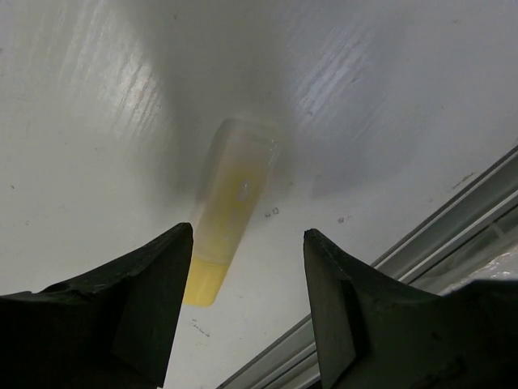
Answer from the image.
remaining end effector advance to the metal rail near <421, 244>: 2.3 centimetres
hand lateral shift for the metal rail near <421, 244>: 10.9 centimetres to the right
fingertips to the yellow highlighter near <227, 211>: 1.5 centimetres
